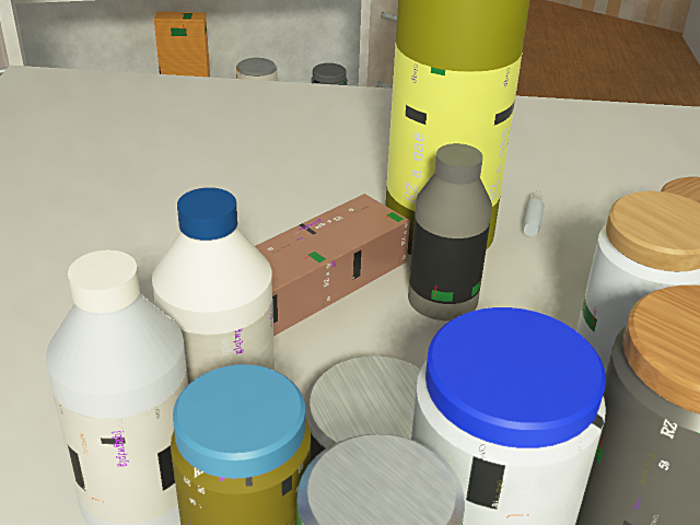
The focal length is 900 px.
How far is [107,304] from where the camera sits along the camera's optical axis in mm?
402

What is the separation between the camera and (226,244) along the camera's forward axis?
0.464m

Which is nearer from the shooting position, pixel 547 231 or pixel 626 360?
pixel 626 360

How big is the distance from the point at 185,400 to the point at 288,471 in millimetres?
54

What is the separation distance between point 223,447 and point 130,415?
7.3 centimetres

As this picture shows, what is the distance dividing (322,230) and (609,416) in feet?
0.943

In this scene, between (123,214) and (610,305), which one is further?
(123,214)

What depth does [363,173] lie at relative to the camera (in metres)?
0.782

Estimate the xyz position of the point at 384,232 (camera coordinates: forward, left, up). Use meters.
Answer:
(0.641, -0.025, 0.021)

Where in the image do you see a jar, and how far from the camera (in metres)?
[513, 413], 0.365 metres

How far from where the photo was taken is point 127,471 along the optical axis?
0.442m

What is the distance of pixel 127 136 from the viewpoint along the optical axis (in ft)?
2.696

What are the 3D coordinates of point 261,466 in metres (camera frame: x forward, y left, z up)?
(0.372, 0.036, -0.084)

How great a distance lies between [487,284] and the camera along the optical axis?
0.660 metres

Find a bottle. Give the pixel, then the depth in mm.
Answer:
(450, 235), 583 mm

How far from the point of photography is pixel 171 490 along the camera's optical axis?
1.525ft

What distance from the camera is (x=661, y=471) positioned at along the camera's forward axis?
38.8cm

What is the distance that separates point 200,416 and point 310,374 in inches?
7.88

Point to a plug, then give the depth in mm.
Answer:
(534, 213), 711 mm

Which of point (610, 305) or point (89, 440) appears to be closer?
point (89, 440)
